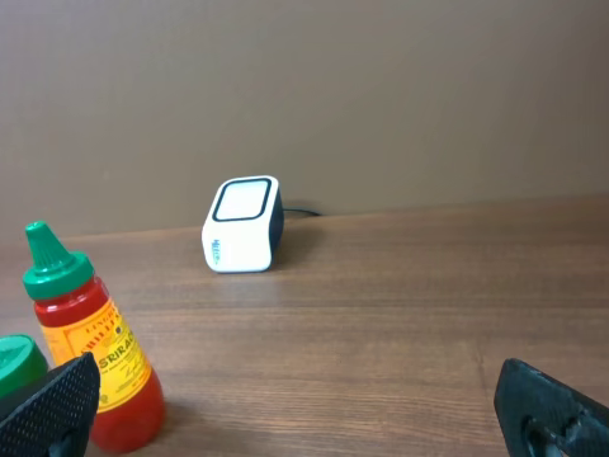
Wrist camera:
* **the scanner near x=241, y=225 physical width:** 10 centimeters.
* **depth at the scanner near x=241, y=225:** 51 centimeters.
